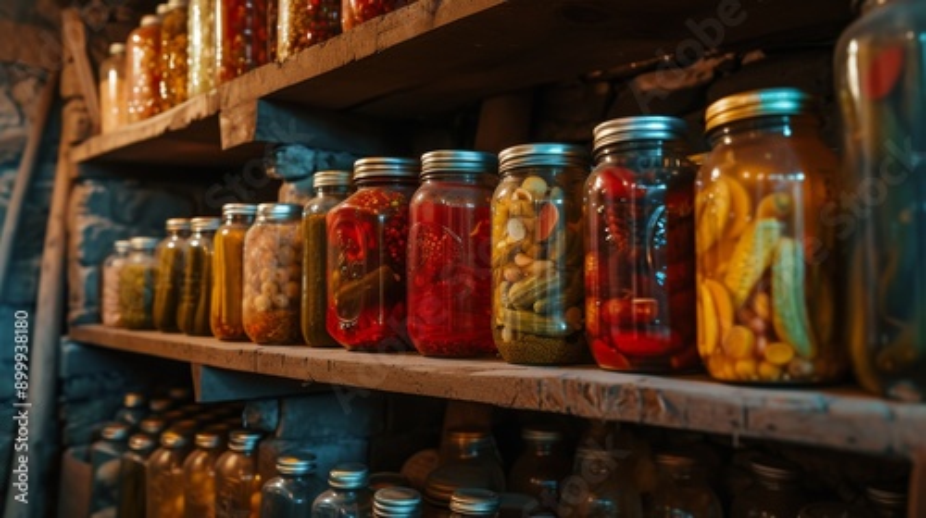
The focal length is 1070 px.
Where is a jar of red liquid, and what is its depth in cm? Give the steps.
Location: (641, 246)
Edges: (639, 117), (641, 369)
Span in pixels = √((641 − 639)² + (369 − 117)²) = 252 px
True span ≈ 17.4 cm
Depth = focal length × true span / span in pixels = 1070 × 17.4 / 252 = 73.9 cm
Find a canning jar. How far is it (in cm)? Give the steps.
Location: (765, 245)
Edges: (762, 93), (773, 382)
Span in pixels = √((773 − 762)² + (382 − 93)²) = 289 px
True span ≈ 18.0 cm
Depth = focal length × true span / span in pixels = 1070 × 18.0 / 289 = 66.6 cm
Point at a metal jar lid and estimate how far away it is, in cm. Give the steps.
Location: (758, 106)
Edges: (704, 115), (813, 98)
Span in pixels = √((813 − 704)² + (115 − 98)²) = 110 px
True span ≈ 7.1 cm
Depth = focal length × true span / span in pixels = 1070 × 7.1 / 110 = 69.1 cm
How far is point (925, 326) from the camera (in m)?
0.590
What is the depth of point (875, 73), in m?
0.613
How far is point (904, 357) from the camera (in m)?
0.597
